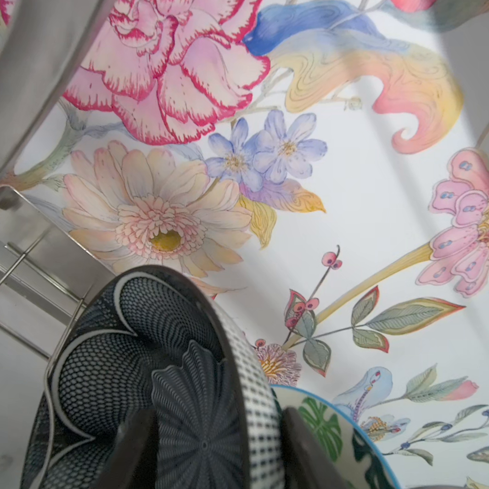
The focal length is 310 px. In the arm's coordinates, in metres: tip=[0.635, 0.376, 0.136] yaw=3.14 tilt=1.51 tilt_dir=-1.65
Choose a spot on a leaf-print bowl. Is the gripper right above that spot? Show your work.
Leaf-print bowl: at (337, 431)
Spot straight below the gripper: (213, 424)
Error right in the picture ≈ 0.082 m
Error up in the picture ≈ 0.027 m (measured in the arm's xy plane; from this camera angle, the point appears below the landing spot)
Picture right, in the arm's axes = (cos(yaw), sin(yaw)) = (cos(3.14), sin(3.14)) = (-1.000, 0.002)
Picture up, in the arm's axes = (-sin(yaw), cos(yaw)) = (-0.002, -1.000)
Move = error right × picture right + error up × picture up = 0.082 × (-1.000, 0.002) + 0.027 × (-0.002, -1.000) = (-0.082, -0.027) m
Target = tip + move = (0.635, 0.376) + (-0.082, -0.027) = (0.553, 0.349) m
Distance to move = √((-0.082)² + (-0.027)²) = 0.086 m
Lined up (within 0.02 m)? 0.086 ≥ 0.02, so no
